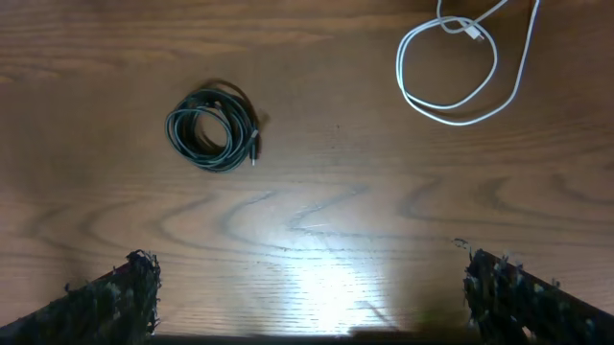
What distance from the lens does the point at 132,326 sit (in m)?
0.084

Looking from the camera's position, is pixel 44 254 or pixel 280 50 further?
pixel 44 254

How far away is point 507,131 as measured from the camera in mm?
353

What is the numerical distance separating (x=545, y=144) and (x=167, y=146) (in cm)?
45.9

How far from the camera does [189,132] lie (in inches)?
15.70

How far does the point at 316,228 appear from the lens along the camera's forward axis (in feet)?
1.302

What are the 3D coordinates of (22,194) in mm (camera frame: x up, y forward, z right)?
(-34, 453, -413)

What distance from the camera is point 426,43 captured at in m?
0.355

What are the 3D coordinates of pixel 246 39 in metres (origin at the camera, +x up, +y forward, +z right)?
(0.162, 0.383, -0.071)

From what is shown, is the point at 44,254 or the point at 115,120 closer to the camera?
the point at 115,120

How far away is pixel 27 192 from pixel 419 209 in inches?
21.66

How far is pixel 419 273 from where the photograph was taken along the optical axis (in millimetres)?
384

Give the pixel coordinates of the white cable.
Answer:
[449,71]

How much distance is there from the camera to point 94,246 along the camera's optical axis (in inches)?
17.54

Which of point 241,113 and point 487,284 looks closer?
point 487,284

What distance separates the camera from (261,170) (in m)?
0.399

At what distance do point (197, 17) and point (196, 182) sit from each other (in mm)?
210

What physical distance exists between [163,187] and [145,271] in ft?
1.183
